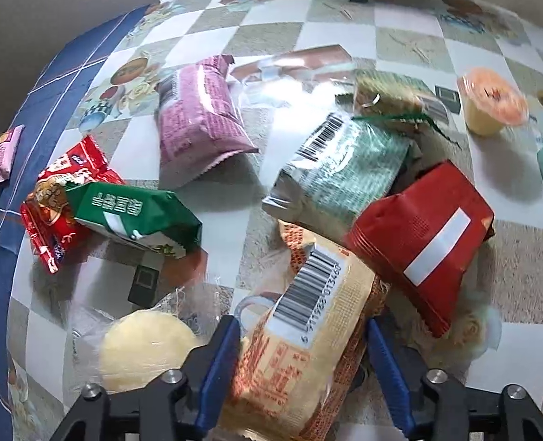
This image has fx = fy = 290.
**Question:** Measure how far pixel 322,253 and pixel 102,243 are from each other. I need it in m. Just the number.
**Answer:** 0.156

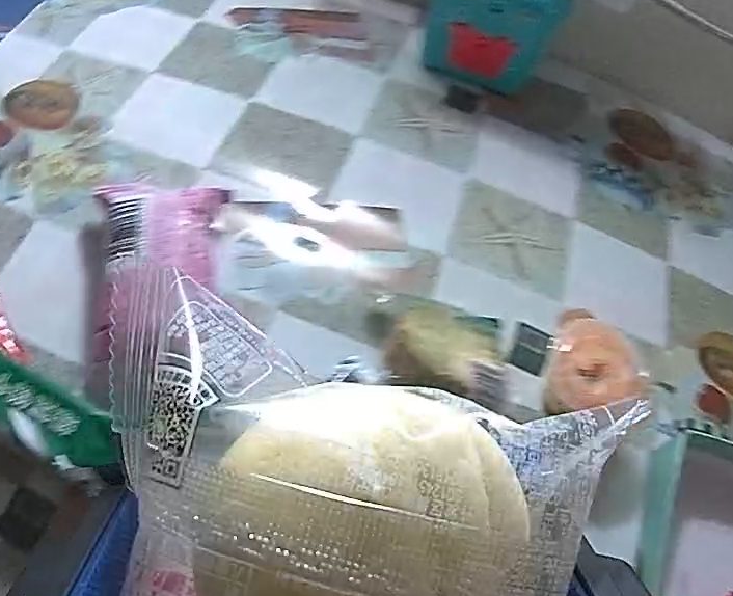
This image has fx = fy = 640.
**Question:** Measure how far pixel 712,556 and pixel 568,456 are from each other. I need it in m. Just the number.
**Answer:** 0.239

